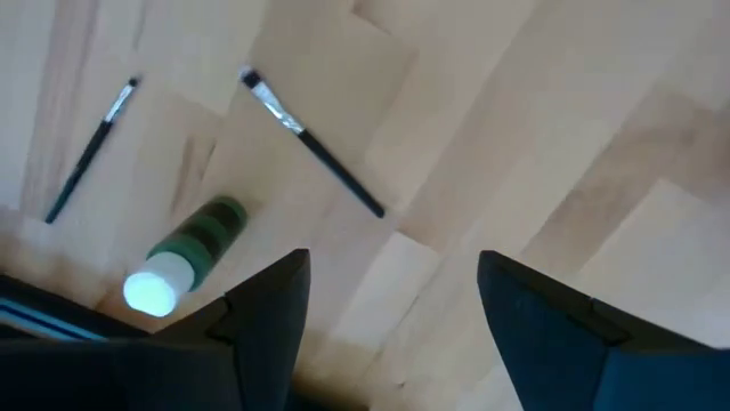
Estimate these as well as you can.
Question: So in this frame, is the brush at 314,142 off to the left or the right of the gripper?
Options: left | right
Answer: left

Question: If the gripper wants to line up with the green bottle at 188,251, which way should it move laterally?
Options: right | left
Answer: left

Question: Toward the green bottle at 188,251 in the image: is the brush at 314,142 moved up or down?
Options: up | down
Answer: down

